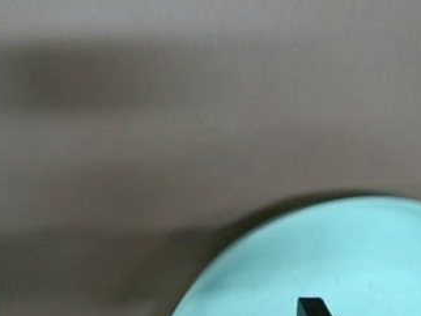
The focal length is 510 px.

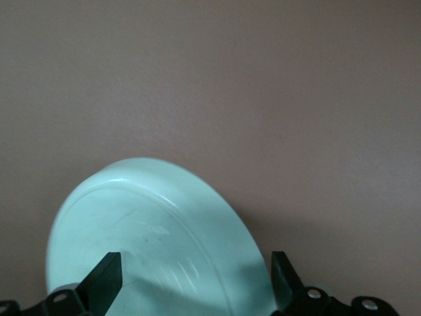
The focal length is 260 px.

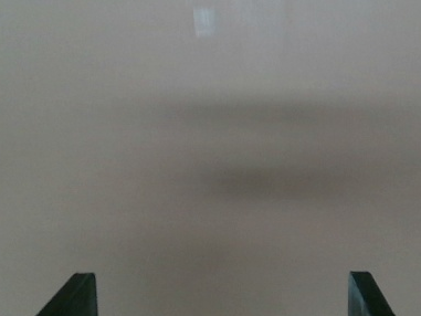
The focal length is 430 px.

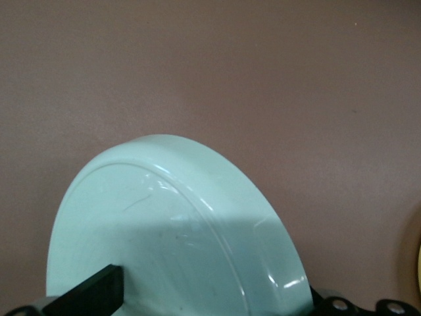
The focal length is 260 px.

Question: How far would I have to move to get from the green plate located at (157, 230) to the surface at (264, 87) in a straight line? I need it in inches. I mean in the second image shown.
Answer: I get 6.4 inches.

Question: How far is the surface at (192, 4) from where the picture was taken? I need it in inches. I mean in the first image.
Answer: Somewhere near 7.9 inches.

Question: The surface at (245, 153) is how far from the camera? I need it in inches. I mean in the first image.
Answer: Maybe 8.8 inches.

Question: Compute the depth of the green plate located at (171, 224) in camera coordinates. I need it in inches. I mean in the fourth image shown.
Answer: It's roughly 4.1 inches from the lens.

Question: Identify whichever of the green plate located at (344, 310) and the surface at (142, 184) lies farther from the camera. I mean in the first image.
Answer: The green plate located at (344, 310) is deeper.

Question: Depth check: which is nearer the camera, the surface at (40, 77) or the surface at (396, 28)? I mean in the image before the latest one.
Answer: The surface at (396, 28) is nearer.

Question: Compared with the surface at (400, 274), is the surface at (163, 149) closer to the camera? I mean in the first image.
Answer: Yes.

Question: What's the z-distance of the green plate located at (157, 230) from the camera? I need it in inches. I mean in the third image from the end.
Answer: Around 5.8 inches.

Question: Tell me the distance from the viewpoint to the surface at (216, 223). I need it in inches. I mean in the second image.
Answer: Depth: 6.0 inches.

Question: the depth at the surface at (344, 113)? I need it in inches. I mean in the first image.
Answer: I'd estimate 9.0 inches.

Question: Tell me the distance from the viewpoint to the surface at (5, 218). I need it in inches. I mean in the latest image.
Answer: It's roughly 7.5 inches from the lens.

